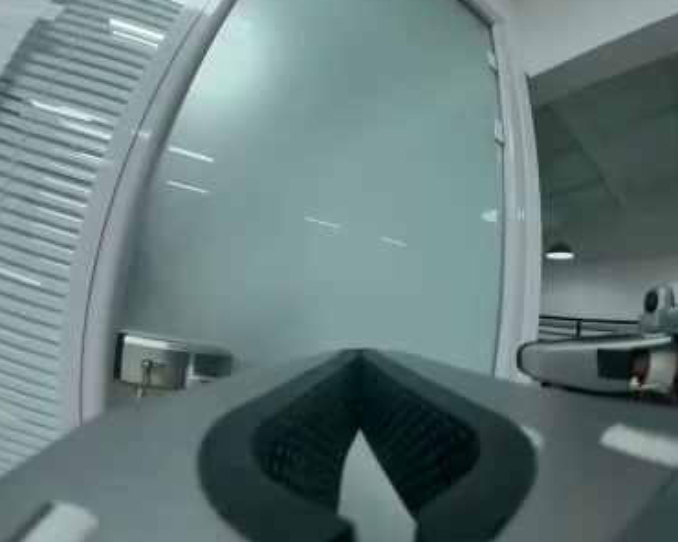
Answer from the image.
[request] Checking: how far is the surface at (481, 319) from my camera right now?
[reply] Estimated at 65.2 centimeters.
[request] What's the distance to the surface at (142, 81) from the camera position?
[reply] I'd say 28.0 centimeters.
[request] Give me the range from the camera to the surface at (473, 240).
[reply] The surface at (473, 240) sits about 63.5 centimeters away.
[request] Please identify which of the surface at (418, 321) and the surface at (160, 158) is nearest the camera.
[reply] The surface at (160, 158), by the look of it.
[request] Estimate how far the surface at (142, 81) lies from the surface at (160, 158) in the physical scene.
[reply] The distance is about 11.2 centimeters.
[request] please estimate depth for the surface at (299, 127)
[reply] I'd estimate 42.7 centimeters.
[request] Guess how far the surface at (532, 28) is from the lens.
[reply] It's 75.1 centimeters away.
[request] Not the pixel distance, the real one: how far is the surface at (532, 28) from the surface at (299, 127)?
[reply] Just about 126.7 centimeters.
